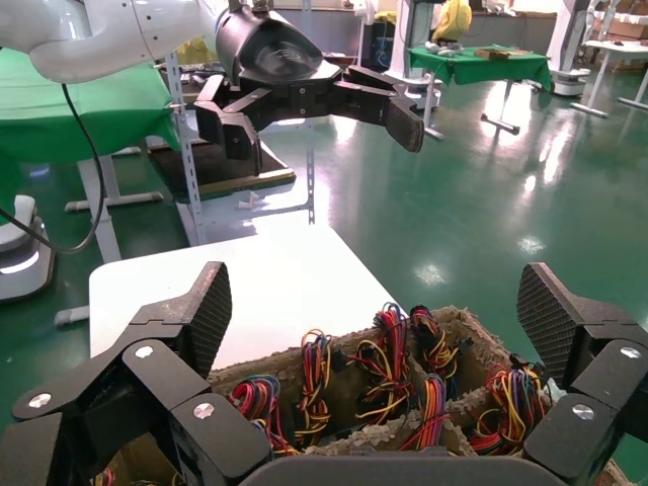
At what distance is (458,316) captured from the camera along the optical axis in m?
0.501

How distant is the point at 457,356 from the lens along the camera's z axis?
493mm

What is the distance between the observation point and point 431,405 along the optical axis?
15.13 inches

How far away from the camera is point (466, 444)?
0.387m

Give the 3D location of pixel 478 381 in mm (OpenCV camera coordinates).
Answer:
(171, 153, 477)

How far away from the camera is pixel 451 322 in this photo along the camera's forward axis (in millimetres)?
499

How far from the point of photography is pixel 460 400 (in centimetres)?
43.6

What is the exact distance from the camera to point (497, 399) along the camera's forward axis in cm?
41.0

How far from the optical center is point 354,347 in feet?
1.548

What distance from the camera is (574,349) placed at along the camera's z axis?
111 millimetres

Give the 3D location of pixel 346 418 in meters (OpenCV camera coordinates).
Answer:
(0.025, 0.192, 0.479)

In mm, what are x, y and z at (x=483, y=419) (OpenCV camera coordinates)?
(163, 181, 440)
